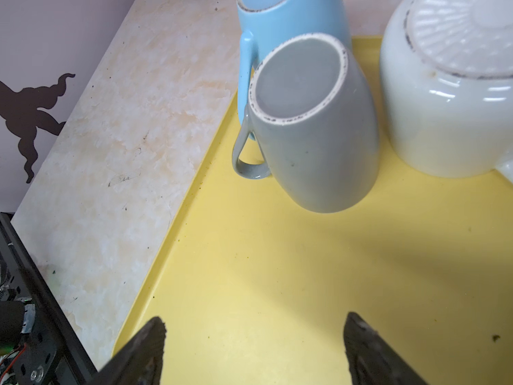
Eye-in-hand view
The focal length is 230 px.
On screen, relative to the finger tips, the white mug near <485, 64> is higher.
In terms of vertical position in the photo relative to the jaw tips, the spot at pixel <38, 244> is further up.
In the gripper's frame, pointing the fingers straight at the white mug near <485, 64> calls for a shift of 9.7 centimetres right and 9.0 centimetres up.
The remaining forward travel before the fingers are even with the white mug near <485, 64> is 4.4 centimetres.
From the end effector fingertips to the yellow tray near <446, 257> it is 13.8 centimetres.
